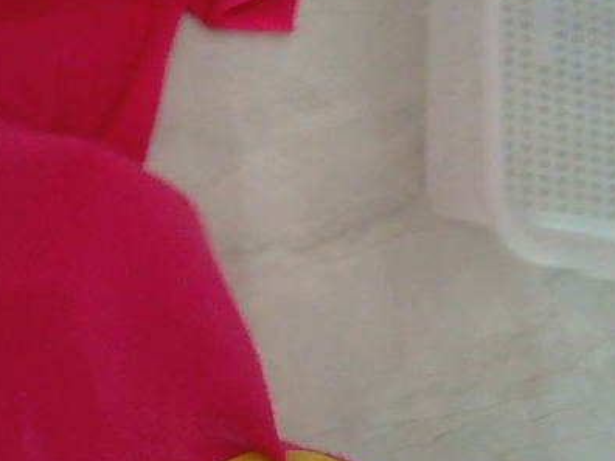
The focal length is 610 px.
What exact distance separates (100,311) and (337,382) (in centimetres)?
17.3

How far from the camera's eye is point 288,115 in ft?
1.163

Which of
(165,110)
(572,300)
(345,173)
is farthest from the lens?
(572,300)

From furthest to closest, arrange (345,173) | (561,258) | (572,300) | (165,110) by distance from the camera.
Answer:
(572,300) > (345,173) > (165,110) > (561,258)

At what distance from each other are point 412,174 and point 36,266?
238mm

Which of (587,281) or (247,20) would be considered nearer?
(247,20)

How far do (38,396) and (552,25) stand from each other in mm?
404

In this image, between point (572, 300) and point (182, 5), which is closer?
point (182, 5)

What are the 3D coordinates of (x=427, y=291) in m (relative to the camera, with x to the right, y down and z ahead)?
(0.074, 0.038, 0.380)

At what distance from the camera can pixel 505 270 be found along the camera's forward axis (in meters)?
0.407

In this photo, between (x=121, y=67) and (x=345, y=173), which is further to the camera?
(x=345, y=173)

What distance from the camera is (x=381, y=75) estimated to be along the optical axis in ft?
1.258

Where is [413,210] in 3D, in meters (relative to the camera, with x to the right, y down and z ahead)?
(0.065, -0.012, 0.383)

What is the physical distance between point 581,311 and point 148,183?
1.082 feet

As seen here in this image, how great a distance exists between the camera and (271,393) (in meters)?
0.332

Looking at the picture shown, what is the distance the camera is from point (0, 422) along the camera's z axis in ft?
0.707

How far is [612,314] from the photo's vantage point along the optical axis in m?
0.443

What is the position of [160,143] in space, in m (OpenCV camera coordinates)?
(-0.078, -0.046, 0.322)

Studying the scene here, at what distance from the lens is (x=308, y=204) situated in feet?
1.160

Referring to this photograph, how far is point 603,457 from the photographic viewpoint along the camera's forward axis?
425 millimetres

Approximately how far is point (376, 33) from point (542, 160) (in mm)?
144

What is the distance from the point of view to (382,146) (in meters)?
0.378

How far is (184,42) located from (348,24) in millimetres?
105
